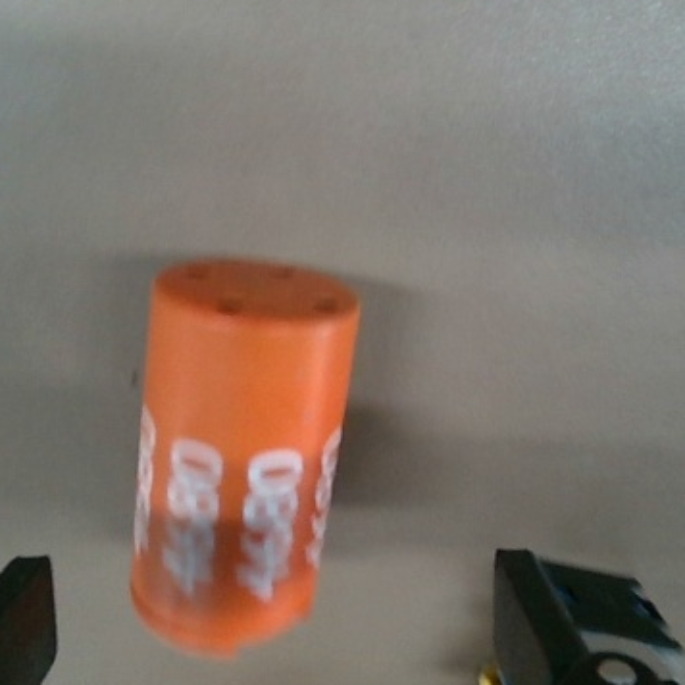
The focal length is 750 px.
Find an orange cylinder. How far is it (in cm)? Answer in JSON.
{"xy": [249, 364], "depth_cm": 14.9}
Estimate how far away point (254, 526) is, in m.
0.157
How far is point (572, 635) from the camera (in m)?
0.117
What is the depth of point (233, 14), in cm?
16.5
